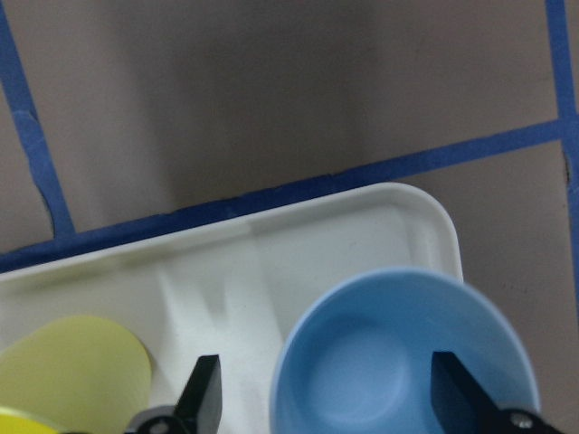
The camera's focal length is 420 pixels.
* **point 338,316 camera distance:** 19 cm
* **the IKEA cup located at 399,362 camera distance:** 19 cm
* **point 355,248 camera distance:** 20 cm
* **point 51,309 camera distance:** 18 cm
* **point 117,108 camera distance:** 18 cm
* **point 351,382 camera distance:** 19 cm
